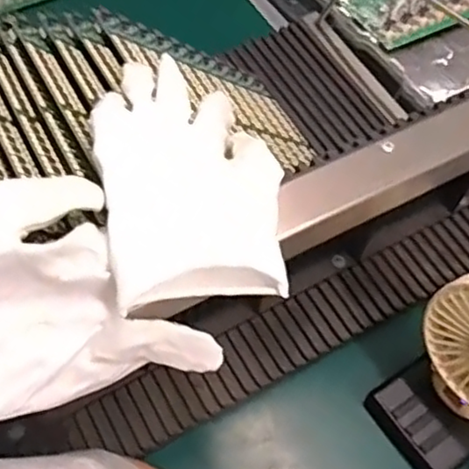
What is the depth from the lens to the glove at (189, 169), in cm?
34.7
